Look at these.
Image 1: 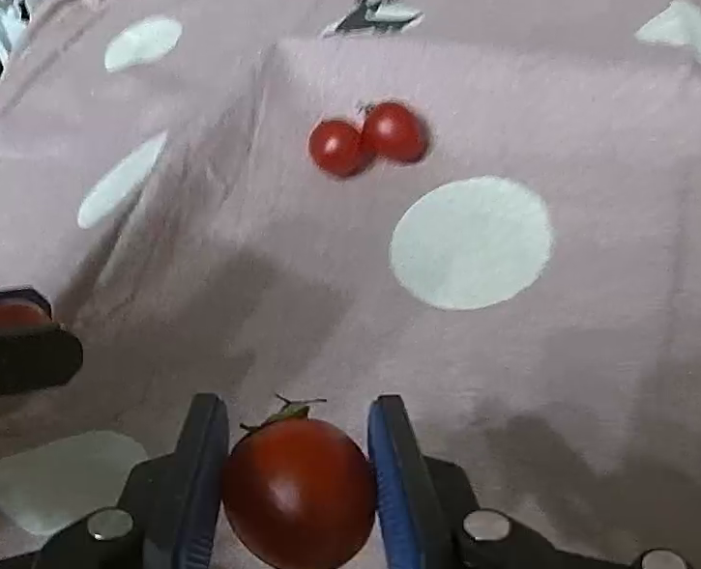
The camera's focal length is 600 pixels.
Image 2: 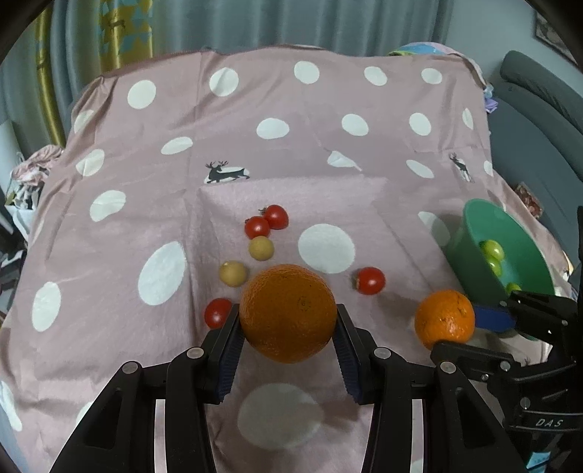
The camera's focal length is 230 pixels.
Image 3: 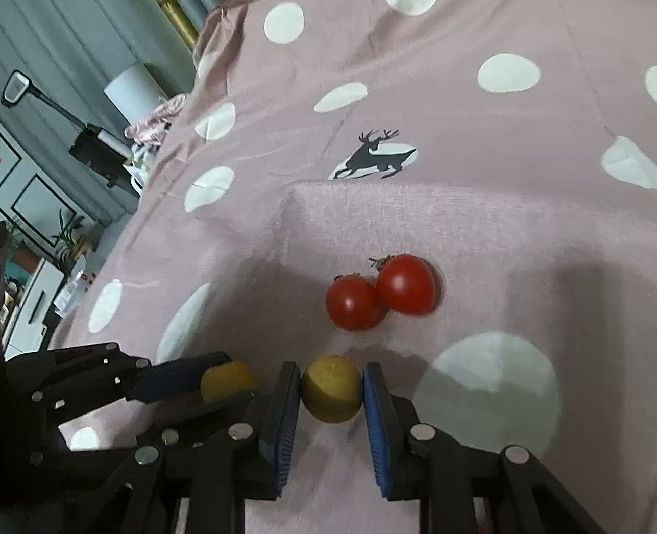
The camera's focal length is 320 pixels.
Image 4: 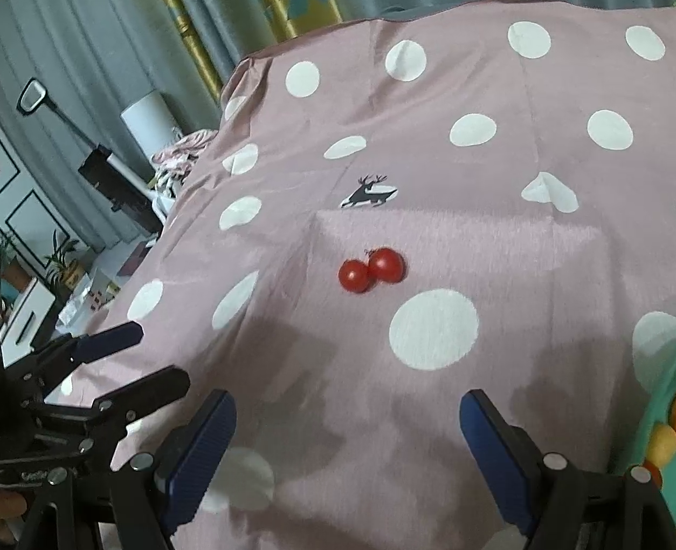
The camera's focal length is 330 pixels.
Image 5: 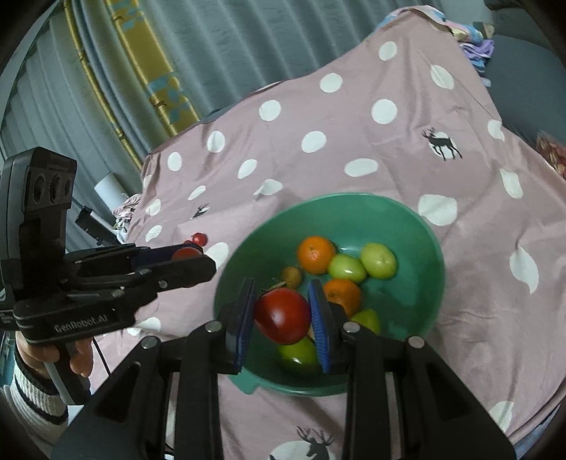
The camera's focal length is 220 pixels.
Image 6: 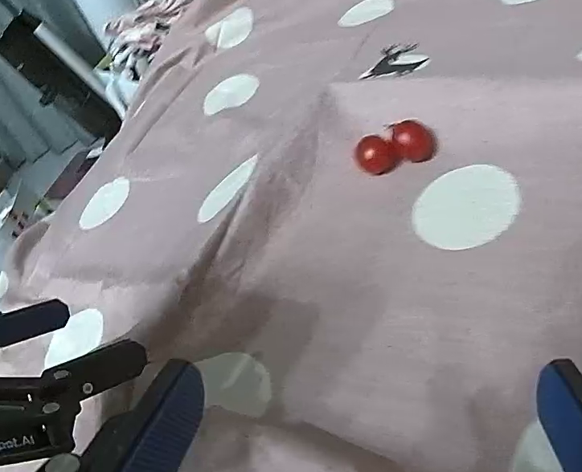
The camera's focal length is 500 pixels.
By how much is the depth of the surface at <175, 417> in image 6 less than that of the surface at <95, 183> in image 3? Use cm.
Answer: 144.6 centimeters
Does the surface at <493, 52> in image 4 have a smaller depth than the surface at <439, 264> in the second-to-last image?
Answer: No
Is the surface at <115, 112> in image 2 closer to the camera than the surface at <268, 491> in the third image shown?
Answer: No
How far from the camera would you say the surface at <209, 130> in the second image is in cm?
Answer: 43.3 centimeters
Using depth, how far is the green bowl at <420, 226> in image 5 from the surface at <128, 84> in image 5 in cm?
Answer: 137.4 centimeters
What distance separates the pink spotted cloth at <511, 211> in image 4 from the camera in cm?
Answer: 25.1 centimeters
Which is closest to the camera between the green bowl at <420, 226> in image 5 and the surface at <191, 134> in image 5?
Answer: The green bowl at <420, 226> in image 5
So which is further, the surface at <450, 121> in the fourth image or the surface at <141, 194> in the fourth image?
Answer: The surface at <141, 194> in the fourth image
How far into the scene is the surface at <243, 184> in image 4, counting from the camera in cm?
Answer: 52.4 centimeters
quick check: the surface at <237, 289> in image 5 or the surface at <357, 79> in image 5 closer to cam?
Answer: The surface at <237, 289> in image 5
